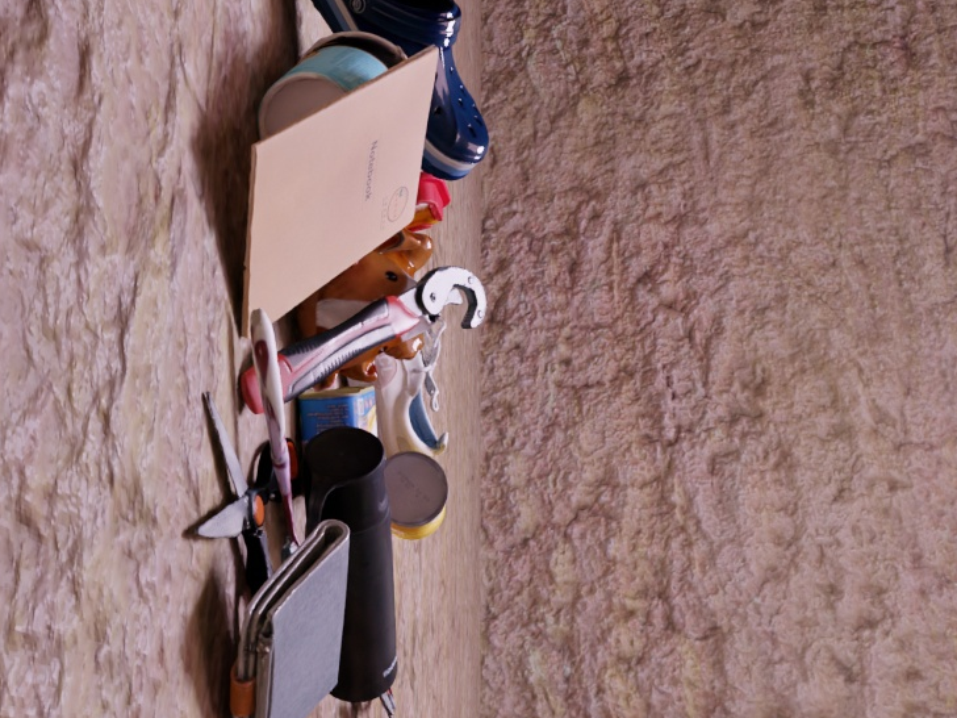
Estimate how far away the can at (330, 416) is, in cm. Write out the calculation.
Edges: (298, 415), (375, 415)
Real size parallel to the image plane ≈ 6.4 cm
Apparent size = 375 − 298 = 77 px
Focal length ≈ 1210 px
Depth = focal length × real size ÷ apparent size = 1210 × 6.4 ÷ 77 = 100.6 cm
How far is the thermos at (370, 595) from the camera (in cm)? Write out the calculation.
Edges: (339, 427), (368, 701)
Real size parallel to the image plane ≈ 21.3 cm
Apparent size = √((368 − 339)² + (701 − 427)²) = 276 px
Depth = focal length × real size ÷ apparent size = 1210 × 21.3 ÷ 276 = 93.4 cm
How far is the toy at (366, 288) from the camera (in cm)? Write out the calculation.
Edges: (302, 339), (433, 244)
Real size parallel to the image plane ≈ 13.4 cm
Apparent size = √((433 − 302)² + (339 − 244)²) = 162 px
Depth = focal length × real size ÷ apparent size = 1210 × 13.4 ÷ 162 = 100.1 cm
